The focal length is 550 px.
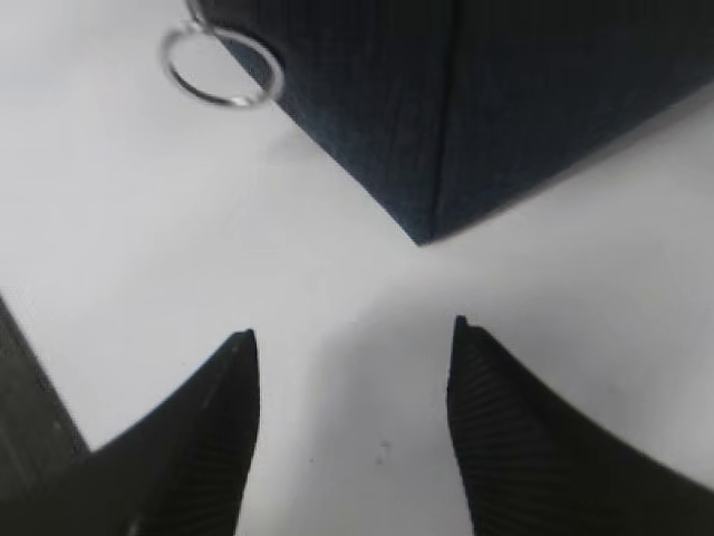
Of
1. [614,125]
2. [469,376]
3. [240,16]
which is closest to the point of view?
[469,376]

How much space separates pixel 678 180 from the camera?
18.6cm

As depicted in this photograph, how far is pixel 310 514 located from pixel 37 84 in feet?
0.643

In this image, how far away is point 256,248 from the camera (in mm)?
193

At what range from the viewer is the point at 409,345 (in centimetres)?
17.6

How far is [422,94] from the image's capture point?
5.28 inches

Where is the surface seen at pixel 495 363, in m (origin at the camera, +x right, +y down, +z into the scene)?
(0.025, 0.021, 0.099)

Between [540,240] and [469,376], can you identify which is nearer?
[469,376]

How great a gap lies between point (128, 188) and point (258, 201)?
0.050 m

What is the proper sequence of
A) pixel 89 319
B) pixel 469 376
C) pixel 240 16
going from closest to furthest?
pixel 469 376 → pixel 240 16 → pixel 89 319

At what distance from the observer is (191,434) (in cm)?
7.8

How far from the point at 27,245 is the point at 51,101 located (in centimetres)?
6.1

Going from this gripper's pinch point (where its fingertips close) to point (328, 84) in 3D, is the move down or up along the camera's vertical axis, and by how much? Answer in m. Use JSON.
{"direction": "up", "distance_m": 0.066}

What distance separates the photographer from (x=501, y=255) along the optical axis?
183 millimetres

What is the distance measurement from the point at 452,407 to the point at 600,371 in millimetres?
71

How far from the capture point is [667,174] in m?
0.187

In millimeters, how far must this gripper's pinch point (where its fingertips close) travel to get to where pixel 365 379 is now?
55

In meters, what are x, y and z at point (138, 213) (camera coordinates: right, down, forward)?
(-0.081, -0.012, 0.201)

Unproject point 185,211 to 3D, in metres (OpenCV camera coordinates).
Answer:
(-0.063, -0.013, 0.200)

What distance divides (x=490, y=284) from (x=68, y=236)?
151 millimetres

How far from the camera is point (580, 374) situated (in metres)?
0.167

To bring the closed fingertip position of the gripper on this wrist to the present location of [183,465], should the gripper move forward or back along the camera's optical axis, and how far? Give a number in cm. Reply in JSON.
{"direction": "back", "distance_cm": 5.0}

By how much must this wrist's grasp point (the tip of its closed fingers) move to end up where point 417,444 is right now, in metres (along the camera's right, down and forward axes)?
(0.019, 0.034, 0.043)

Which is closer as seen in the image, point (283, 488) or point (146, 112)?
point (283, 488)

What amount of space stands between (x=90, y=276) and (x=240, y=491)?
0.397 ft

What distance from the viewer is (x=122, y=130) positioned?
214 mm
